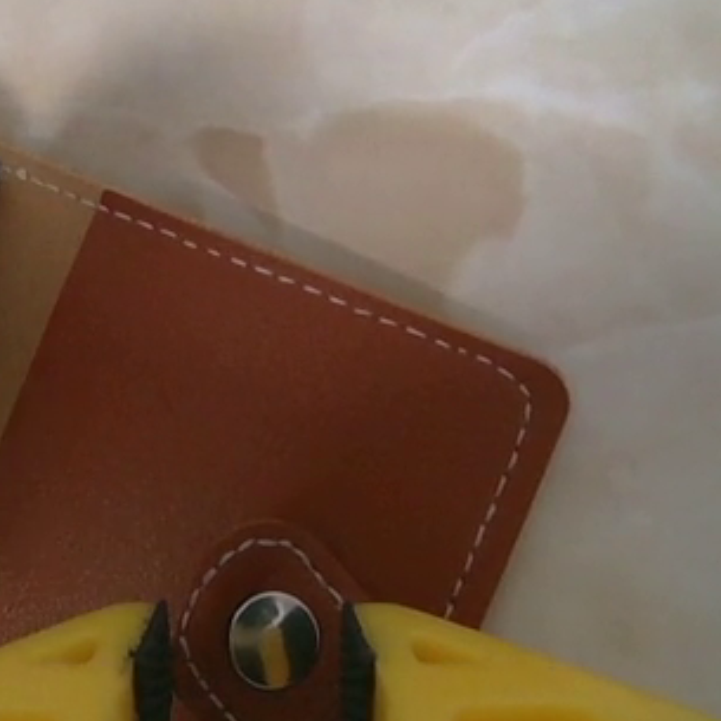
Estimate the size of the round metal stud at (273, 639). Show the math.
Real size ≈ 1.1 cm
Edges: (273, 592), (273, 689)
Apparent size = 689 - 592 = 97 px
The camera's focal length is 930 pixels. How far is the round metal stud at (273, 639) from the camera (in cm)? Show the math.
Depth = focal length · real size / apparent size = 930 · 1.1 / 97 = 10.5 cm
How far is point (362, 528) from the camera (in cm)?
10.3
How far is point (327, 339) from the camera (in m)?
0.106
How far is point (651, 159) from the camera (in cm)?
9.7
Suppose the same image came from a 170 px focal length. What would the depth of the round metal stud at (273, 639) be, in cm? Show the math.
Depth = focal length · real size / apparent size = 170 · 1.1 / 97 = 1.9 cm
